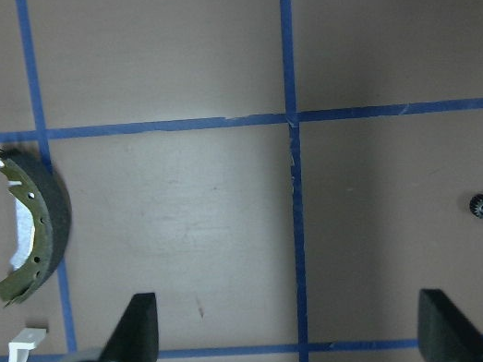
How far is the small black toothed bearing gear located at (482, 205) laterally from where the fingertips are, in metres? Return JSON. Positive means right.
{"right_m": 0.197}
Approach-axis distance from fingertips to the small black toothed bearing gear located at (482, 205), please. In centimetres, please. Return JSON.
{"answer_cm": 22.6}
